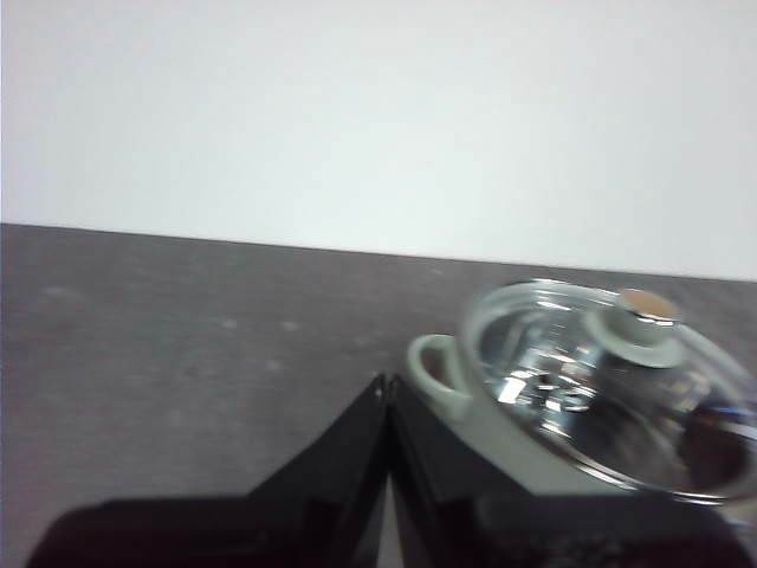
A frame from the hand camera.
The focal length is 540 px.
Q: On which side, left or right, of the fingers is the lid? Reply in plain English.
A: Right.
Q: distance from camera to the lid? [metres] Reply in plain English.
A: Somewhere near 0.394 metres.
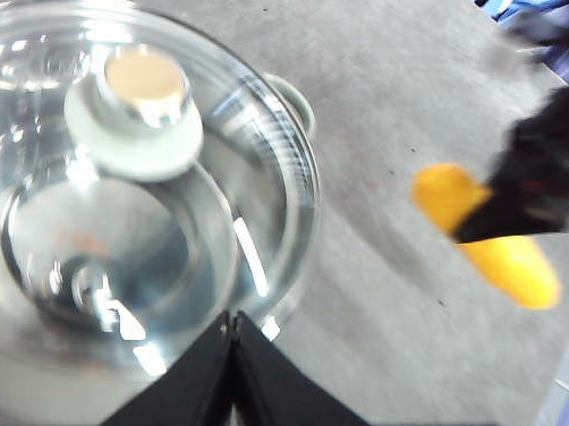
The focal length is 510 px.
Q: On which side, left or right, of the fingers is the lid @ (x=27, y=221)? Reply in plain English.
A: Left.
Q: distance from camera to the lid? [metres] Reply in plain English.
A: Somewhere near 0.341 metres.
